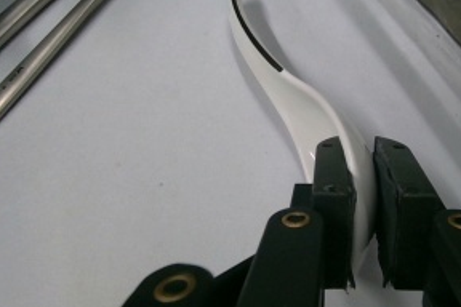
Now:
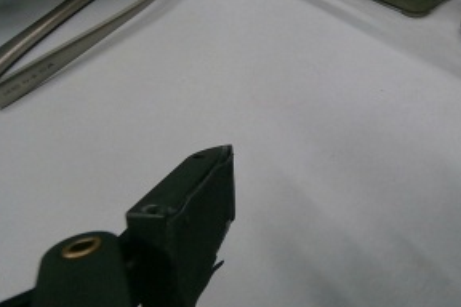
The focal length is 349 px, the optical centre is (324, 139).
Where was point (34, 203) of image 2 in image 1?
out of view
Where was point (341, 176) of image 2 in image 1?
out of view
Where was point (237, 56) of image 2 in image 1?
[242, 160]
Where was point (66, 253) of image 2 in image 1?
on the gripper
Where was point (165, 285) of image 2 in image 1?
on the gripper
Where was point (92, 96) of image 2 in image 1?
[42, 175]
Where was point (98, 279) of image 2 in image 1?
on the gripper
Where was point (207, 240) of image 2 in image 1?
on the gripper
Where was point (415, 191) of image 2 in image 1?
out of view
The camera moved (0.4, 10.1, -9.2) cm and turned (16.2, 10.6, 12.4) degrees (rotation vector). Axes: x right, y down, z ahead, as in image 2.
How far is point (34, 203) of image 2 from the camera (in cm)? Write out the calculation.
Match in image 1: out of view, so can't triangulate
Estimated depth ≈ 15.4 cm
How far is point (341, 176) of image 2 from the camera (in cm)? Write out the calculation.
Match in image 1: out of view, so can't triangulate
Estimated depth ≈ 14.8 cm
